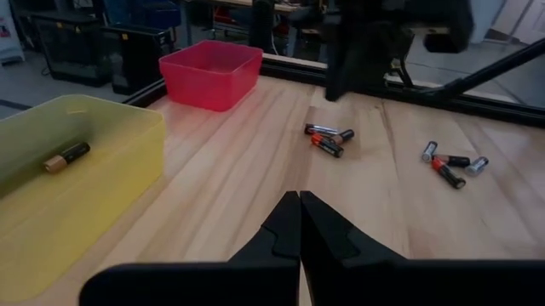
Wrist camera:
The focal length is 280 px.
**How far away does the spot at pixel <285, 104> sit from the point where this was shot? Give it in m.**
0.505 metres

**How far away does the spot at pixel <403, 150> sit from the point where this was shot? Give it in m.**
0.414 metres

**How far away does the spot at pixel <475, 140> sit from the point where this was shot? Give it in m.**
0.468 metres

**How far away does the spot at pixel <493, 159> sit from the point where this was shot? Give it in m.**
0.422 metres

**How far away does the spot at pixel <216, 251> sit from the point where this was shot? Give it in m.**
0.237 metres

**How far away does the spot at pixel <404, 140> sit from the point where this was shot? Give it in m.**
0.441 metres

